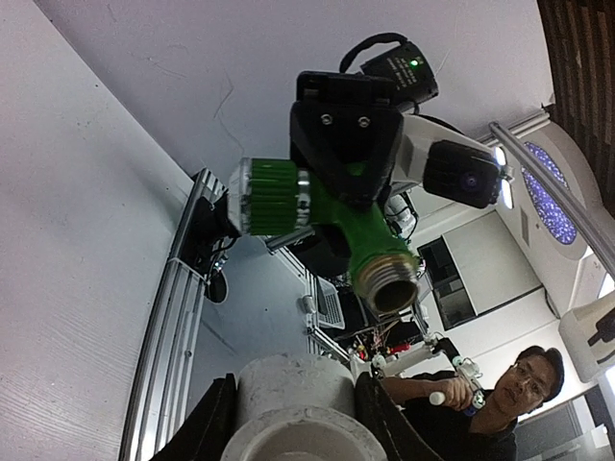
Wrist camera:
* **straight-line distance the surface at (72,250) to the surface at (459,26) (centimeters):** 85
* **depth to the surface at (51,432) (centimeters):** 26
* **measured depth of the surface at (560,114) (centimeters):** 215
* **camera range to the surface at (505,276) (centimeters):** 463
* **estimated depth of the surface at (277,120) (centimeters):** 73
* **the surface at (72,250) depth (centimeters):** 41
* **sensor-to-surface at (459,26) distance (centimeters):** 57
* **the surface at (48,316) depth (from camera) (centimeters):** 33
